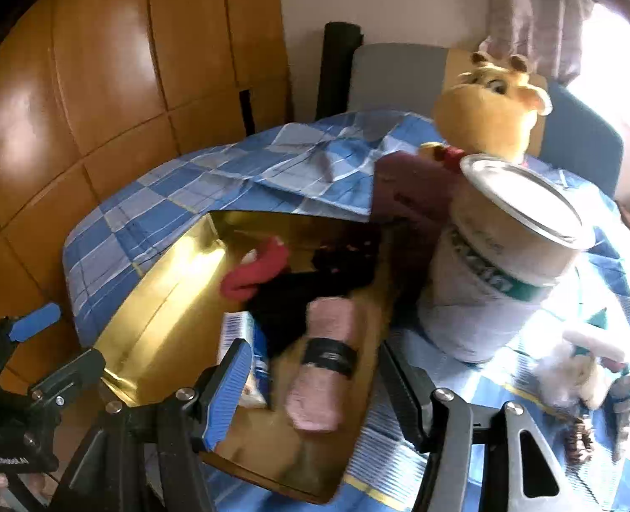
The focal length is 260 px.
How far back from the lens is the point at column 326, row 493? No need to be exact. about 13 cm
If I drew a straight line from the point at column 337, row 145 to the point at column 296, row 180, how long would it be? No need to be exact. about 17 cm
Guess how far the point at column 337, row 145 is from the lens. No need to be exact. about 58 cm
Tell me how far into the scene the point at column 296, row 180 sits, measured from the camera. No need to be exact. about 50 cm
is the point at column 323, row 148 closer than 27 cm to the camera nope
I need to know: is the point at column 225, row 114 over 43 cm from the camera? yep
